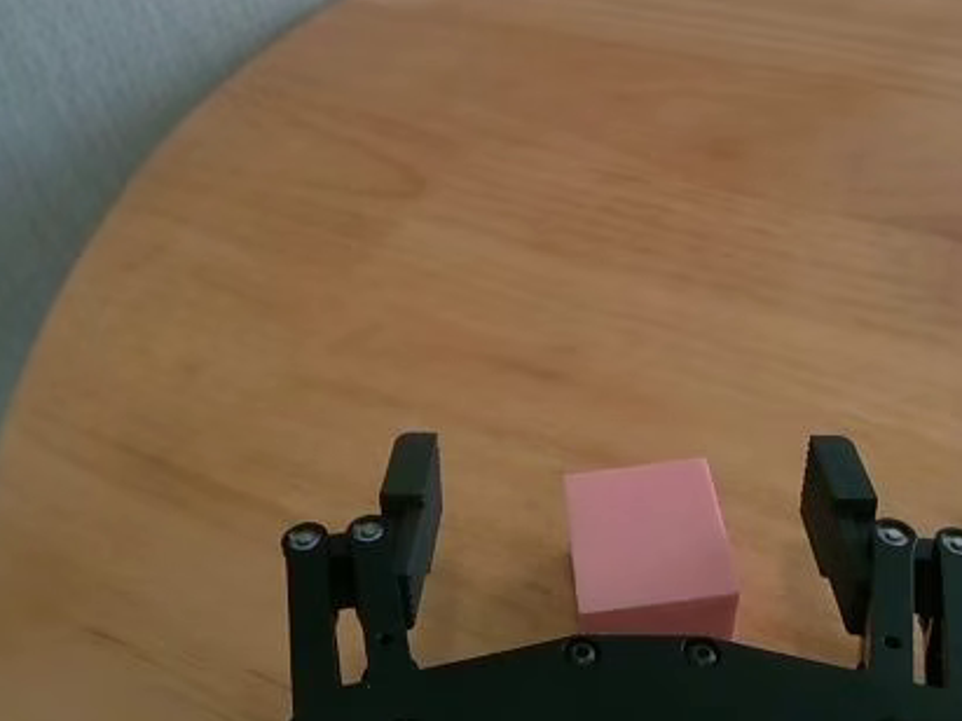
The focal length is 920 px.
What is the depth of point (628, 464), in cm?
22.6
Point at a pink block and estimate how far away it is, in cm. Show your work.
Location: (651, 553)
Opposite edges: (575, 564), (728, 546)
Apparent size = √((728 − 575)² + (564 − 546)²) = 154 px
Real size ≈ 2.9 cm
Distance = focal length × real size / apparent size = 920 × 2.9 / 154 = 17.3 cm
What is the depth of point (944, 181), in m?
0.297
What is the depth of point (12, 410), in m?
0.250
